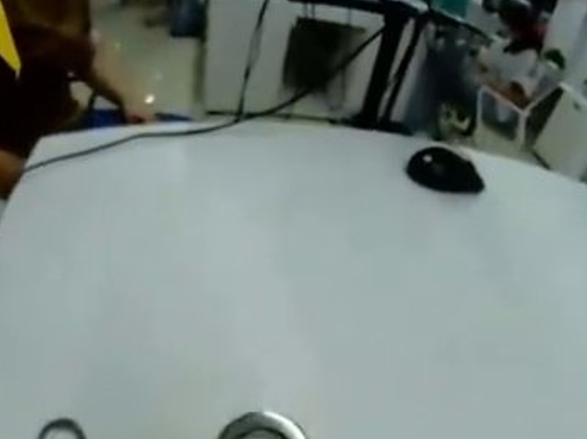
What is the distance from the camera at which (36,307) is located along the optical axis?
0.196 meters

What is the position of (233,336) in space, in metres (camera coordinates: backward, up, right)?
(-0.213, -0.072, -0.037)

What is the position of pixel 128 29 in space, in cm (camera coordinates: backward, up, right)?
(-325.0, 218.1, -166.5)

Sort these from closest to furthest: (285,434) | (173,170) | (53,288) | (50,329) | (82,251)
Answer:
1. (285,434)
2. (50,329)
3. (53,288)
4. (82,251)
5. (173,170)

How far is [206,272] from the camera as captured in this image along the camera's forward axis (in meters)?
0.245

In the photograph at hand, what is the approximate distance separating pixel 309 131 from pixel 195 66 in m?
2.406

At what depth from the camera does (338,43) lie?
5.980 ft

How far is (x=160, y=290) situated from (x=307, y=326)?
4.02 inches

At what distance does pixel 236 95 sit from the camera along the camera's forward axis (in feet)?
6.693

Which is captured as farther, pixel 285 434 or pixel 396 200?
pixel 396 200

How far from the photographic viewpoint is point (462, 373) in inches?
8.79

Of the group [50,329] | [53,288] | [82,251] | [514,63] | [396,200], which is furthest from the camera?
[514,63]

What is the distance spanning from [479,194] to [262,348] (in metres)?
0.339

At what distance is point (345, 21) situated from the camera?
171.1 cm

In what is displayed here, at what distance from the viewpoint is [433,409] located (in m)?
0.200

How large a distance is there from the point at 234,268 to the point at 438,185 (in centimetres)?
25.1

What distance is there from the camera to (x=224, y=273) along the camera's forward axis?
0.812 feet

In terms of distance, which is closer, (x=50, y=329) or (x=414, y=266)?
(x=50, y=329)

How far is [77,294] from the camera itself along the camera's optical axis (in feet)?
0.692

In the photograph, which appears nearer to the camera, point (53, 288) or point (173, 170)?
point (53, 288)

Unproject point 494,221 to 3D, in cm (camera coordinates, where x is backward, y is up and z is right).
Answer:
(-37.4, 0.9, 23.3)

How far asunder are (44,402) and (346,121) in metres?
1.865

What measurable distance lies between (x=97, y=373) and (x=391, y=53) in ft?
2.180
